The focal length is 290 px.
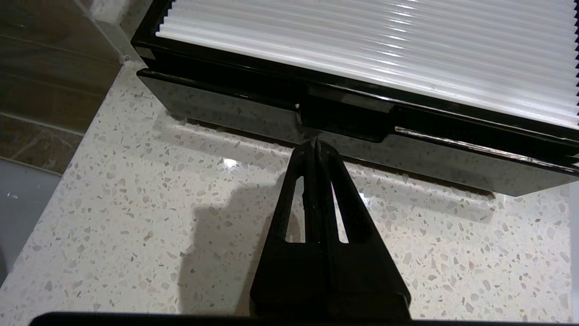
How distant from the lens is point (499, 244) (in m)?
0.175

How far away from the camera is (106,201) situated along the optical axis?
0.184 metres

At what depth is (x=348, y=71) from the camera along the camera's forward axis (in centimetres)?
13.3

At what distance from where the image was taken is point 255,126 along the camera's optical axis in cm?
17.2

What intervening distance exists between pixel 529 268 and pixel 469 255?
35mm

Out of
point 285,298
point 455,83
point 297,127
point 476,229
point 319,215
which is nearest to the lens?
point 285,298

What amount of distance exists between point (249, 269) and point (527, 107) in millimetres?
158

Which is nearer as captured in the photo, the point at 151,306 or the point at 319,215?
the point at 319,215

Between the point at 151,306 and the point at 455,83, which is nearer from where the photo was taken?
the point at 455,83

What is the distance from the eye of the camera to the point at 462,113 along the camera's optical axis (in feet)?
0.416

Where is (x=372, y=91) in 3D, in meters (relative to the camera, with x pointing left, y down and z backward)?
(-0.036, -0.033, -0.130)

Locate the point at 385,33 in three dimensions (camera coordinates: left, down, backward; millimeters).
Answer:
(-45, -63, -139)

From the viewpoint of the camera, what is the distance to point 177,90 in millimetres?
153

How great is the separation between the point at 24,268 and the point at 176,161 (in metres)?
0.105

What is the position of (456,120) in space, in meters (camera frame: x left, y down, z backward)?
(-0.073, -0.020, -0.128)

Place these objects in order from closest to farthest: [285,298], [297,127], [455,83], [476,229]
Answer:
[285,298], [455,83], [297,127], [476,229]

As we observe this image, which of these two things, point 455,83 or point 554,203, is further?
point 554,203

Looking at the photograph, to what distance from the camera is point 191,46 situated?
13.8cm

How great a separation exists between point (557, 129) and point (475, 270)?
0.089 metres

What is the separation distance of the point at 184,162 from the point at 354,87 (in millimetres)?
119

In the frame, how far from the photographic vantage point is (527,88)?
0.428ft

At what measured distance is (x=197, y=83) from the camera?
5.79 inches

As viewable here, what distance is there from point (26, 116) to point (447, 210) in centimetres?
63.2
